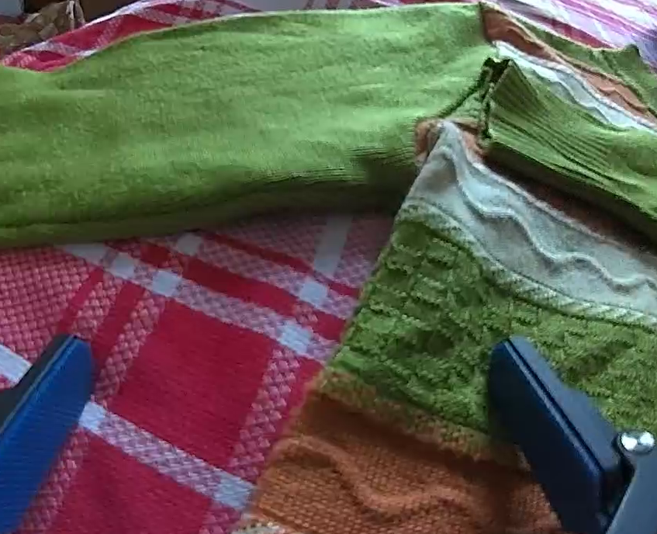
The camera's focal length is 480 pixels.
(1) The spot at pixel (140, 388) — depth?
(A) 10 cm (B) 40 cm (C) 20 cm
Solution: (A) 10 cm
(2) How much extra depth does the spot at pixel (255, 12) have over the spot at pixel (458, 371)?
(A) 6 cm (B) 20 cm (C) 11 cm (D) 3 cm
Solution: (C) 11 cm
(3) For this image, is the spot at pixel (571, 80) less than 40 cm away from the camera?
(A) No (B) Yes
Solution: (B) Yes
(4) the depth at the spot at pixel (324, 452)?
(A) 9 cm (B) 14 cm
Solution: (A) 9 cm
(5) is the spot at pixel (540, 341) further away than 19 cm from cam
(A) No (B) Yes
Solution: (A) No
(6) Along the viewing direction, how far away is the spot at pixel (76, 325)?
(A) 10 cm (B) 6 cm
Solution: (A) 10 cm
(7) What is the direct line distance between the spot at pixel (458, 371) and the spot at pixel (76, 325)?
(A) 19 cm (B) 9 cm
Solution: (B) 9 cm
